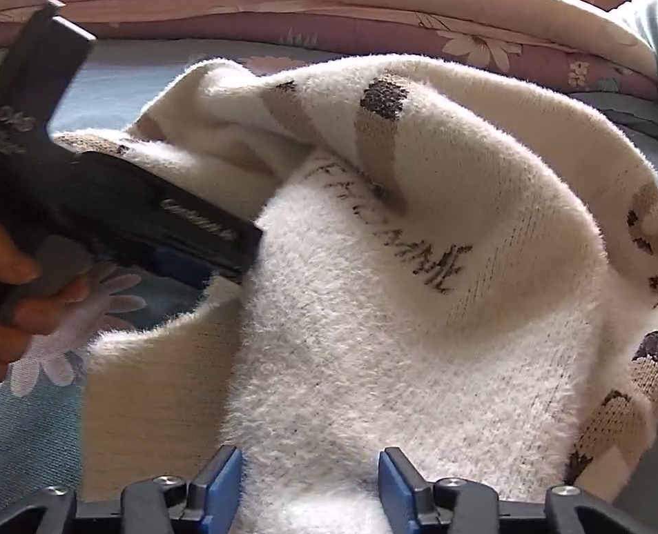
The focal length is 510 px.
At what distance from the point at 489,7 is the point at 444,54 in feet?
0.437

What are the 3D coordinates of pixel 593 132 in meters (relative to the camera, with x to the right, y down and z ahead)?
(0.183, -0.099, 0.318)

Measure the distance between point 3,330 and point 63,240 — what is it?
47 mm

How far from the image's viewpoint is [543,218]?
230 millimetres

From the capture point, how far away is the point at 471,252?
0.803 ft

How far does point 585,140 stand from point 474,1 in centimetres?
67.6

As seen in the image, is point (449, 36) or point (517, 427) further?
point (449, 36)

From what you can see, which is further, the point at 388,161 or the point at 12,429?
the point at 388,161

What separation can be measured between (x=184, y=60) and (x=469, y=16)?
52.4cm

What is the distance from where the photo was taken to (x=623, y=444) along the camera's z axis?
19.6 cm

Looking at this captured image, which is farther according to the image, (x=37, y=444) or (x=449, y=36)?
(x=449, y=36)

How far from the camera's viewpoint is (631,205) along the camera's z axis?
12.72 inches

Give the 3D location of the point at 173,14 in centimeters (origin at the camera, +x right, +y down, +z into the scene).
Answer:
(-30.3, -51.7, 91.8)

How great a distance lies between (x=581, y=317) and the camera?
191 millimetres

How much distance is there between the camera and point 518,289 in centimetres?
22.0

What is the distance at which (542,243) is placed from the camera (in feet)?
0.736

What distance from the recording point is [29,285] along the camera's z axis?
197 millimetres
